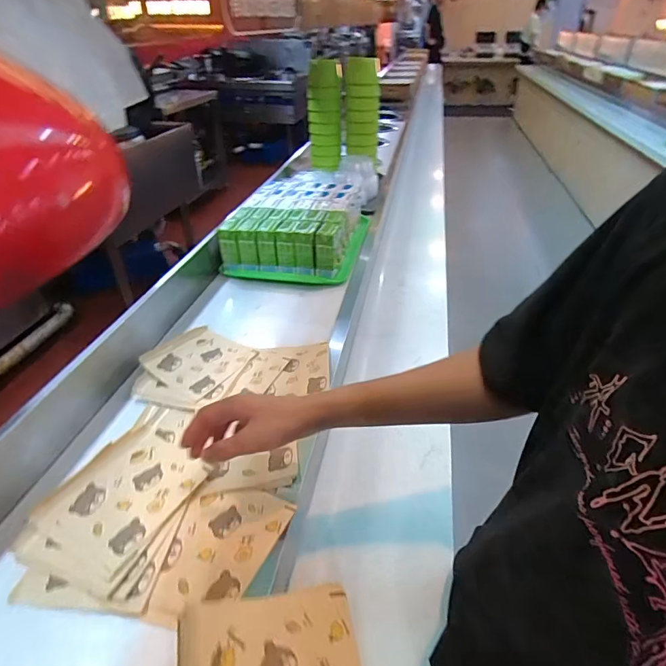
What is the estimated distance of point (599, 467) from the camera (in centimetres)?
25.3

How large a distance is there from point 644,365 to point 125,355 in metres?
0.794

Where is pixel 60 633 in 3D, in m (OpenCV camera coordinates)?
(-0.255, 0.281, 0.430)

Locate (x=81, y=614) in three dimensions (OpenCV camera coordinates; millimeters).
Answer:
(-243, 271, 441)

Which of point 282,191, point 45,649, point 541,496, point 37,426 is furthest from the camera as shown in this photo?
point 282,191

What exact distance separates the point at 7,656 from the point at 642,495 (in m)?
0.539

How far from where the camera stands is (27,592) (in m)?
0.462

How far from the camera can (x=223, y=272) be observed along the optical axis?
0.962m

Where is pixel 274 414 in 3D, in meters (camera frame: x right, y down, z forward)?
(-0.058, 0.080, 0.435)

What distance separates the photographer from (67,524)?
20.17 inches

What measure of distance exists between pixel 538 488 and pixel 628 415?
113mm

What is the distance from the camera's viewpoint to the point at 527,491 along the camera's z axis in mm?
338

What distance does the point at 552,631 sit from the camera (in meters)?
0.258

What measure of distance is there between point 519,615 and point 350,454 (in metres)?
0.422

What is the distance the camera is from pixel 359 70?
1.223 metres

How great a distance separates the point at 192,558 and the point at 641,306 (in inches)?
18.80

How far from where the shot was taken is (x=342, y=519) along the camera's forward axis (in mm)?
632

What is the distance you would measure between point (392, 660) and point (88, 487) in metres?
0.414

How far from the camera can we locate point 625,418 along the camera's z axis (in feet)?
0.777

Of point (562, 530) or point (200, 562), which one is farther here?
point (200, 562)

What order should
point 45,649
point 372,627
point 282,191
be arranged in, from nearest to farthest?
point 45,649
point 372,627
point 282,191

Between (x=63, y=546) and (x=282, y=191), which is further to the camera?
(x=282, y=191)

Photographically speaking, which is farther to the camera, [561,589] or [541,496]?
[541,496]
